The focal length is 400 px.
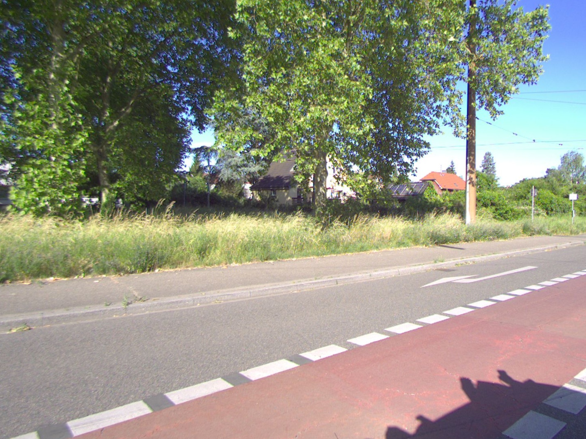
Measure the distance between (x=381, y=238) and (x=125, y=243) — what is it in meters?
7.70

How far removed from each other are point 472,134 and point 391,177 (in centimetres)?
430

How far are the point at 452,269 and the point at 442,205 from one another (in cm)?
2483

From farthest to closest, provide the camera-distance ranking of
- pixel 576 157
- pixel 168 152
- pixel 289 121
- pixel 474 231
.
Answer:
pixel 576 157 > pixel 168 152 > pixel 474 231 > pixel 289 121

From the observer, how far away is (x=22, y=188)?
1218 centimetres

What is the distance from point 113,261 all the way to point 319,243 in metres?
5.39

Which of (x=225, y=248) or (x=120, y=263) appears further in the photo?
(x=225, y=248)

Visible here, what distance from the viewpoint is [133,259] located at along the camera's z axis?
8360mm

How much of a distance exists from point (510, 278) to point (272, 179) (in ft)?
127

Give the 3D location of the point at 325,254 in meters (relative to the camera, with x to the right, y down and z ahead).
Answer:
(0.90, 0.93, 11.07)

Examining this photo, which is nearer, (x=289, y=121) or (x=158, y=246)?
(x=158, y=246)

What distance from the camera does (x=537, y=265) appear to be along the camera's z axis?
34.2ft

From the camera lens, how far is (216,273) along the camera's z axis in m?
8.42

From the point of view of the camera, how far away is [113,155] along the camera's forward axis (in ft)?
60.6

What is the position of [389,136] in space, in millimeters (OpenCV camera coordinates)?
(4815, -3961, 19685)

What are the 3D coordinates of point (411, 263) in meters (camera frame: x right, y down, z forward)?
(3.03, 1.08, 10.16)

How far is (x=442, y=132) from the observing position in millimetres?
14660

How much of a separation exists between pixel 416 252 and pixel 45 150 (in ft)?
38.0

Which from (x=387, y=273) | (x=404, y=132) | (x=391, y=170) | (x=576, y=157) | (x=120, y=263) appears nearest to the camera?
(x=120, y=263)

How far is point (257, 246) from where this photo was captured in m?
10.2

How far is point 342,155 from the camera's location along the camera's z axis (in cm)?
1362

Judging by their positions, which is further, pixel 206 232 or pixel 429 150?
pixel 429 150

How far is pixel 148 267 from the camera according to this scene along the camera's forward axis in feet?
27.8
